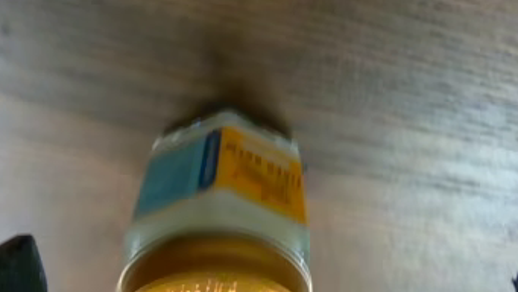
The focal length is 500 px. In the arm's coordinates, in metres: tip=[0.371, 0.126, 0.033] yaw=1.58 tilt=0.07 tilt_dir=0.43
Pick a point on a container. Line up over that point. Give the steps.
Container: pixel (216, 282)
Going straight down, the gripper lands at: (281, 259)
Offset right in the picture ≈ -0.012 m
Offset up in the picture ≈ 0.000 m
Picture right, in the arm's axes = (cos(yaw), sin(yaw)) = (cos(1.58), sin(1.58)) = (-0.009, 1.000)
Picture up, in the arm's axes = (-sin(yaw), cos(yaw)) = (-1.000, -0.009)
Move = offset right * picture right + offset up * picture up = -0.012 * (-0.009, 1.000) + 0.000 * (-1.000, -0.009) = (0.000, -0.012) m
Target = tip + move = (0.371, 0.126) + (0.000, -0.012) = (0.371, 0.114) m
Length of the move = sqrt(0.000^2 + (-0.012)^2) = 0.012 m
Lined up before the move (within 0.02 m)? 0.012 < 0.02, so yes
